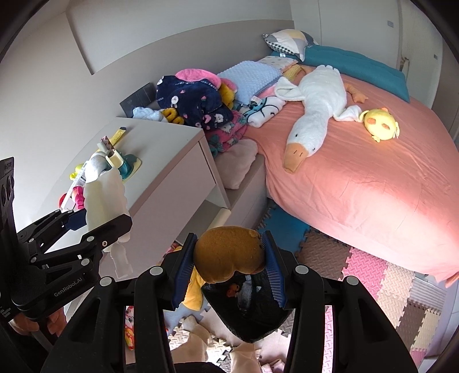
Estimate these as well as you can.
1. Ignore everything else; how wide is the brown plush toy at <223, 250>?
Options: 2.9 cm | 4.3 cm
4.3 cm
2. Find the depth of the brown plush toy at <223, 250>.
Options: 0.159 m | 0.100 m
0.100 m
